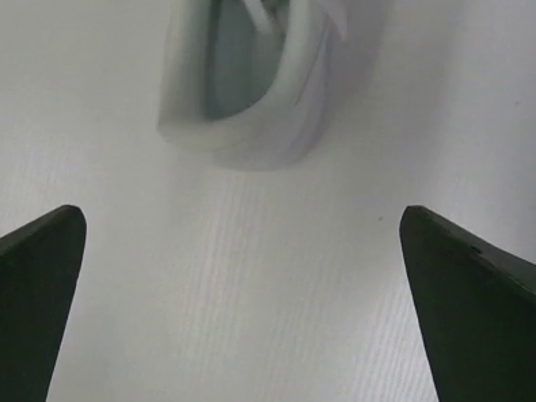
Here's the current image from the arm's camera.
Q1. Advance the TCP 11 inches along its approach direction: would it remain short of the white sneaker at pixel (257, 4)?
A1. no

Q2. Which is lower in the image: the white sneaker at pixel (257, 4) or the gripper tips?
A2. the gripper tips

